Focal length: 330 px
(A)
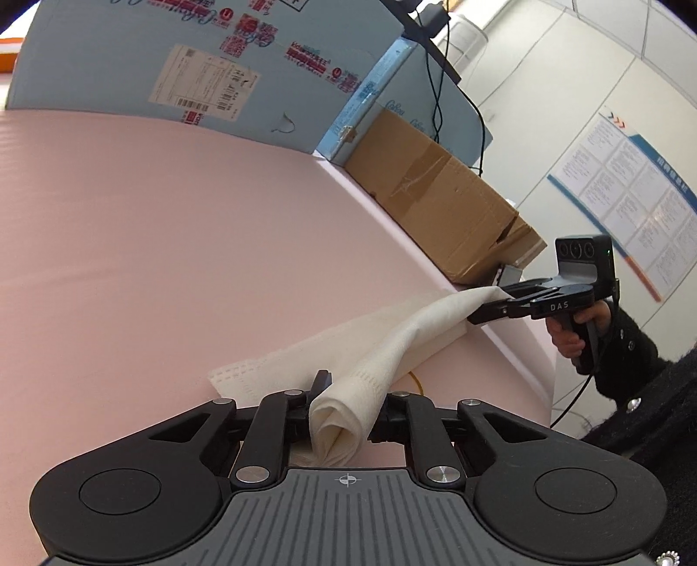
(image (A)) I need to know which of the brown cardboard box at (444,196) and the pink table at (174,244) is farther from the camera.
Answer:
the brown cardboard box
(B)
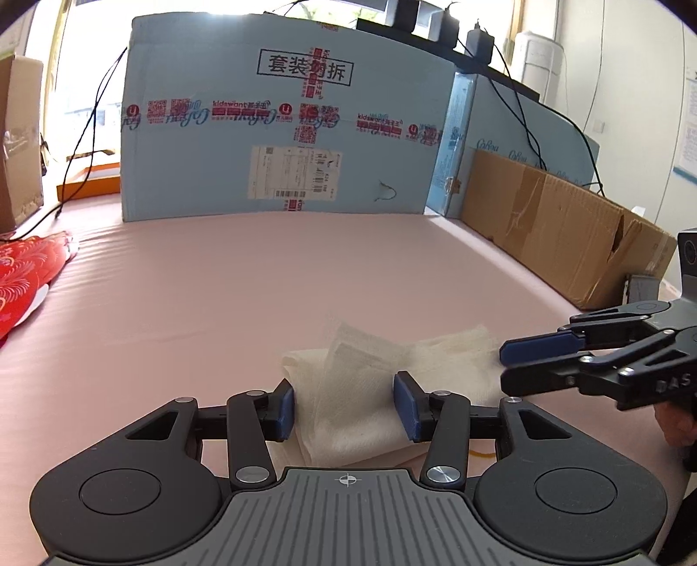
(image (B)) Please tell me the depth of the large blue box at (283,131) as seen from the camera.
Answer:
14.7 inches
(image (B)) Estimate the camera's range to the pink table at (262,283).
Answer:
10.6 inches
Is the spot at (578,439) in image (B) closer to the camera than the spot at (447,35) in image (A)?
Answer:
yes
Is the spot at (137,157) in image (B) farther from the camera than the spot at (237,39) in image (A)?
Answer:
yes
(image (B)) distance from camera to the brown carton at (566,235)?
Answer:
13.4 inches
